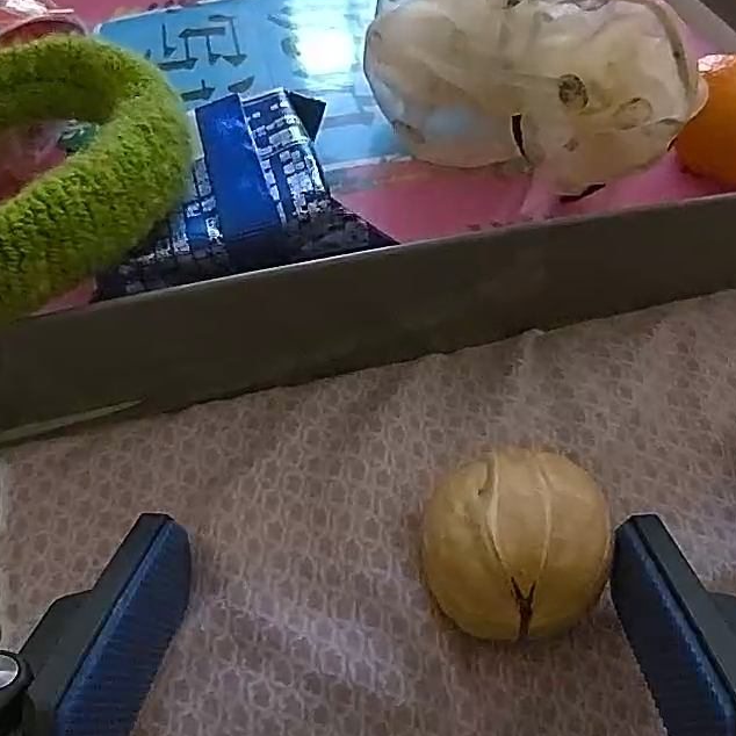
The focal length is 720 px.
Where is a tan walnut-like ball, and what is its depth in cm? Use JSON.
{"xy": [518, 546], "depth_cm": 10.7}
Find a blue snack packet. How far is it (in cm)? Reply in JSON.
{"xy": [251, 174], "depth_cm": 14.4}
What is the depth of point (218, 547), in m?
0.125
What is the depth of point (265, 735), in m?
0.106
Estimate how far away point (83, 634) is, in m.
0.082
